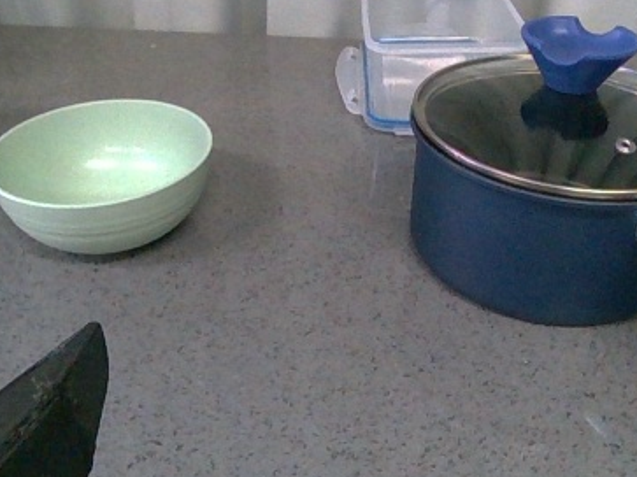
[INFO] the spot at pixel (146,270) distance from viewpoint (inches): 16.5
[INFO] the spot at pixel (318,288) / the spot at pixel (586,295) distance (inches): 5.7
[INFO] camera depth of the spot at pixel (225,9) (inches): 29.8
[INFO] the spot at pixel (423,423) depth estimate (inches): 12.9
